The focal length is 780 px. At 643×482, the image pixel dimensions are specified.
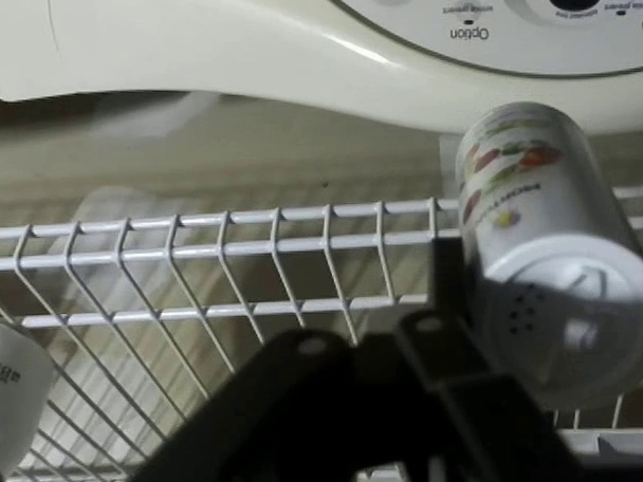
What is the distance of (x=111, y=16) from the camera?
554mm

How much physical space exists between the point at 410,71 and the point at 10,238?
0.818 feet

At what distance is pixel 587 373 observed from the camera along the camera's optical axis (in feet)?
0.502

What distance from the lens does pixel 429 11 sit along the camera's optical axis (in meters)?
0.489

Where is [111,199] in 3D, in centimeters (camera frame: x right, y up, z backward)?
(-22.3, 4.7, -87.3)

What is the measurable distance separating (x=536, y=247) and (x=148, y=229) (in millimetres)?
273

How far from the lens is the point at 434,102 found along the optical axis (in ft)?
1.629

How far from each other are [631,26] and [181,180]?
0.538 metres

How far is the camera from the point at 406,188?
80.5 cm

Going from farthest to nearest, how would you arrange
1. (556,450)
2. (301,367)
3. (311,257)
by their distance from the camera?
(311,257)
(301,367)
(556,450)

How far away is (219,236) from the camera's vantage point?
376 mm

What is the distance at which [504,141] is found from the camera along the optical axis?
19.1 centimetres

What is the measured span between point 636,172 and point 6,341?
23.66 inches

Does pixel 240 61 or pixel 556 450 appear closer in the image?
pixel 556 450

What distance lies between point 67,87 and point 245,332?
26.0 centimetres

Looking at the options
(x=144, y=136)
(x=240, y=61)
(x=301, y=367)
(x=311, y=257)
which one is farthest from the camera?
(x=144, y=136)

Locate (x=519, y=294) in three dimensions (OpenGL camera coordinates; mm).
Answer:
(39, -11, -150)

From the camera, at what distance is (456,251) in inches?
6.04

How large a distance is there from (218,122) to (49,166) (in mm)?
193

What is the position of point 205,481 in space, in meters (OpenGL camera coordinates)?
(-0.013, -0.028, -0.094)

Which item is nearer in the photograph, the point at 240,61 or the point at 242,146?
the point at 240,61

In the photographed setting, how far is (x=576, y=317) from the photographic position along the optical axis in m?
0.149

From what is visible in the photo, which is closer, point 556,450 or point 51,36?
point 556,450
